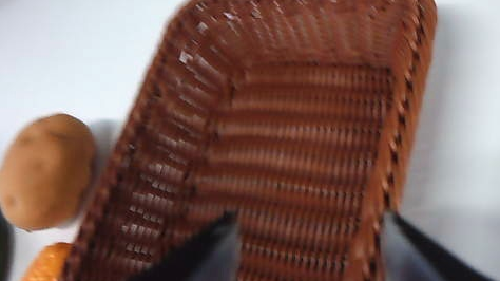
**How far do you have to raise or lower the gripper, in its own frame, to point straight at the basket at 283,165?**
It's 6.9 cm down in the gripper's frame.

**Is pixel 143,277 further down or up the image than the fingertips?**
Pixel 143,277 is further down in the image.

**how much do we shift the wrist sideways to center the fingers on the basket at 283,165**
It comes to 1.9 cm left.

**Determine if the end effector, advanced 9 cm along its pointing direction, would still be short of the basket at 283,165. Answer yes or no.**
Yes

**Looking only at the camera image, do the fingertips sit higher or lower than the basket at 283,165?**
In the camera image, the fingertips appear lower than the basket at 283,165.

